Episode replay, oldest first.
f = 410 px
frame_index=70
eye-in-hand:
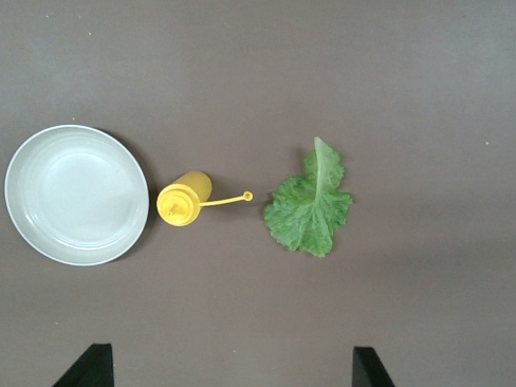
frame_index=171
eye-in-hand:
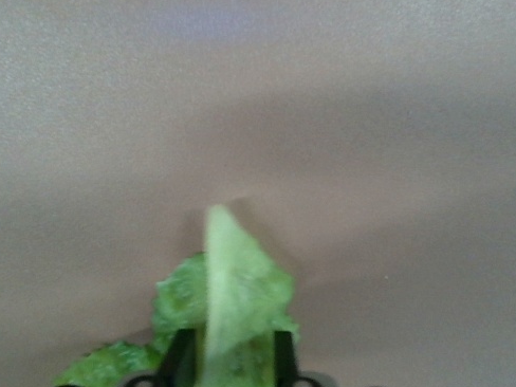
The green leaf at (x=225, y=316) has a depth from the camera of 14.5 centimetres.
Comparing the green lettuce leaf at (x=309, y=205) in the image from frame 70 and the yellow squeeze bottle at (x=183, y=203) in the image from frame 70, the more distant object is the green lettuce leaf.
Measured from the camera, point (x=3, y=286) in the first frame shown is 61.4 centimetres away.
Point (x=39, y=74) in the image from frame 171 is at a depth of 14.2 centimetres.
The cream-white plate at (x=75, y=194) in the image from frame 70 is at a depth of 58.5 centimetres.
